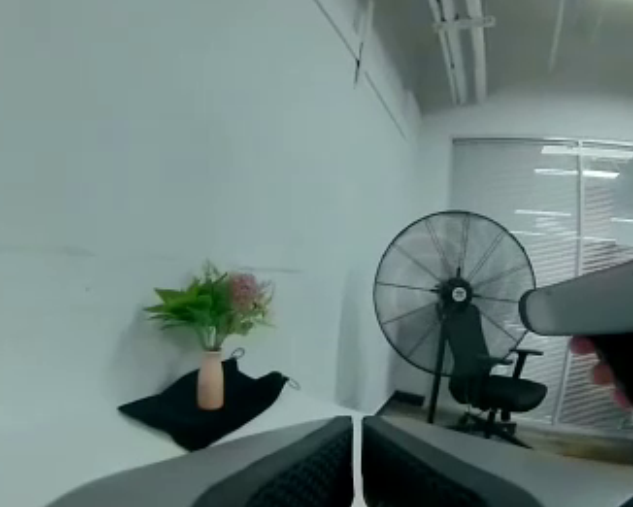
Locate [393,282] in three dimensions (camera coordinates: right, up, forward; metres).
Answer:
(0.346, -0.131, 1.293)

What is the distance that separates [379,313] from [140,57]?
3.974ft

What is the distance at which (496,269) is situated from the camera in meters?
1.197

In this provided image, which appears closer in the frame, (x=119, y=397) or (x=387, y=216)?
(x=119, y=397)

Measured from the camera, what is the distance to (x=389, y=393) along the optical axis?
7.045ft

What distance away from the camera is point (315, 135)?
106.6 cm

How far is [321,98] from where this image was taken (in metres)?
1.076

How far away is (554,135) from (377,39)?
1.581 metres

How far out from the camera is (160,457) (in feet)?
1.250

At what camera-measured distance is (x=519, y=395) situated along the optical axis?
1334 millimetres

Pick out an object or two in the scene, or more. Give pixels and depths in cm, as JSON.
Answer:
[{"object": "black cloth", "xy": [191, 414], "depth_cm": 51.4}]

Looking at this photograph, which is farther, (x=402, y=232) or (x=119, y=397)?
(x=402, y=232)

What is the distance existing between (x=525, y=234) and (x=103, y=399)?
2522mm

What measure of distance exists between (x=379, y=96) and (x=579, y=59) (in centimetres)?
201.0

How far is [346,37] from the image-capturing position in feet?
3.955

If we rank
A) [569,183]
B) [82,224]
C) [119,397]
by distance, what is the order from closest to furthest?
[82,224] < [119,397] < [569,183]

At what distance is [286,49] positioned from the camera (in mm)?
877

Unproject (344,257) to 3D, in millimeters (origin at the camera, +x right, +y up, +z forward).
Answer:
(127, -17, 1329)
